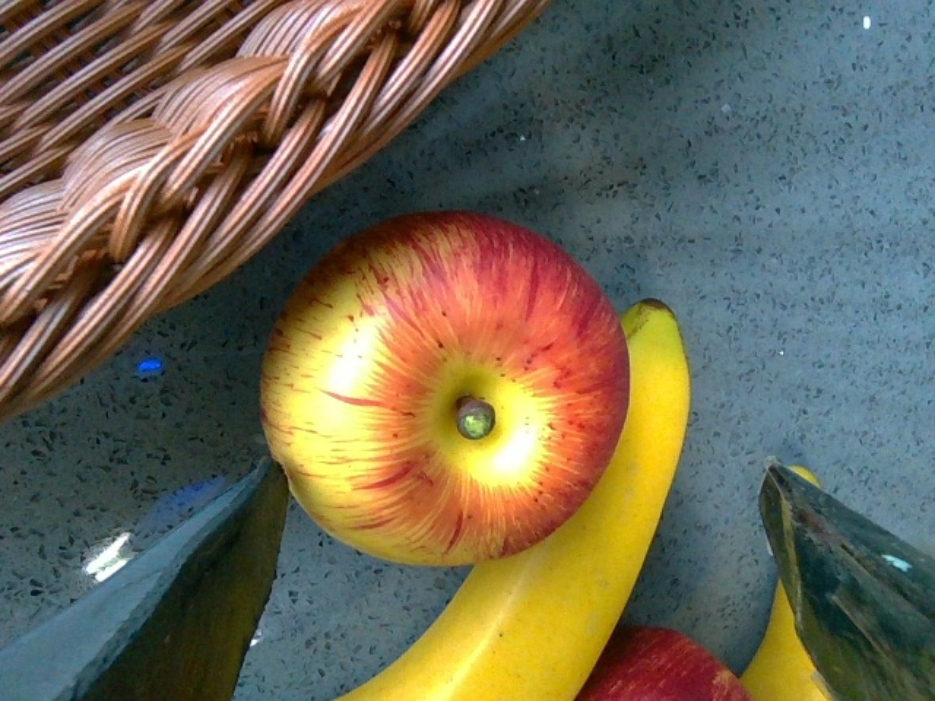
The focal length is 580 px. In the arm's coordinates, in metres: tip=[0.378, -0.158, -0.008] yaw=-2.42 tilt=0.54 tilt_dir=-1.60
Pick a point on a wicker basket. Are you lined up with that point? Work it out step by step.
Wicker basket: at (108, 218)
Going straight down, the gripper lands at: (506, 473)
Error right in the picture ~ -0.060 m
Error up in the picture ~ 0.041 m
Picture right, in the arm's axes = (cos(yaw), sin(yaw)) = (cos(-2.42), sin(-2.42)) = (-0.751, -0.661)
Picture up, in the arm's axes = (-sin(yaw), cos(yaw)) = (0.661, -0.751)
Move = error right * picture right + error up * picture up = -0.060 * (-0.751, -0.661) + 0.041 * (0.661, -0.751) = (0.072, 0.009) m
Goal = tip + move = (0.378, -0.158) + (0.072, 0.009) = (0.450, -0.149) m
Distance to move = sqrt(0.072**2 + 0.009**2) = 0.073 m
Lined up (within 0.02 m)? 0.073 >= 0.02, so no
